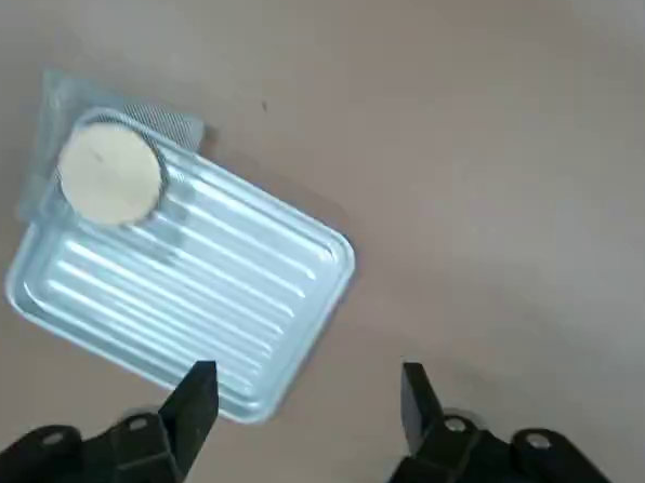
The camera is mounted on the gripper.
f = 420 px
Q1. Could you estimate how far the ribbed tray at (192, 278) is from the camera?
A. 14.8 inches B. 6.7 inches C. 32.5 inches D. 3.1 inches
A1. A

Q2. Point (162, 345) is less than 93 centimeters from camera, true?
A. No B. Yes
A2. B

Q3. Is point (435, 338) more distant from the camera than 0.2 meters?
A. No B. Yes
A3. B

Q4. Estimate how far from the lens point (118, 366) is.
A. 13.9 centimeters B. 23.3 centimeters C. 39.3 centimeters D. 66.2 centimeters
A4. C

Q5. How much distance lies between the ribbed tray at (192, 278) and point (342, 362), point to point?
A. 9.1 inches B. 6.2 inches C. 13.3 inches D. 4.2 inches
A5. B

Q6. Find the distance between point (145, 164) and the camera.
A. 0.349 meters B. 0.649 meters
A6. A

